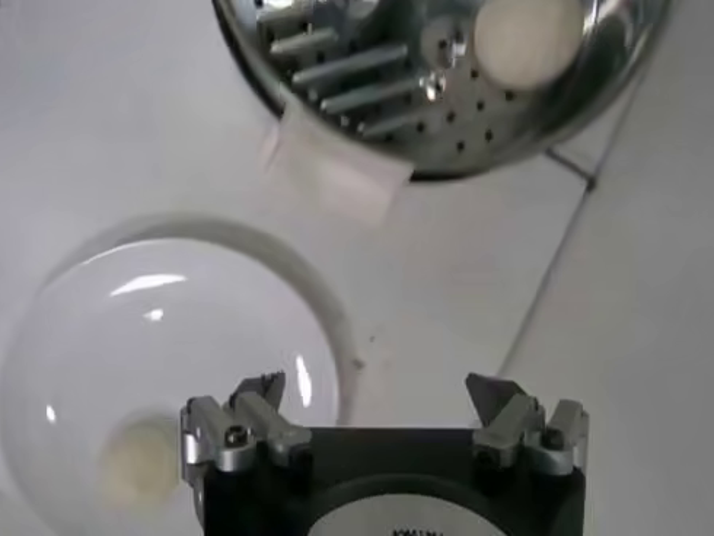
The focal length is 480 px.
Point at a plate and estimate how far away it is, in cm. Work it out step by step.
Location: (169, 319)
Opposite edges: (20, 490), (284, 280)
Size in the image = sqrt((284 - 20)**2 + (490 - 280)**2) = 337 px
Real size ~ 31.5 cm
Distance = focal length * real size / size in the image = 480 * 31.5 / 337 = 44.9 cm
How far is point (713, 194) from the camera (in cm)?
55.6
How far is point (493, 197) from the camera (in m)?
0.52
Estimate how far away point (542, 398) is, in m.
0.54
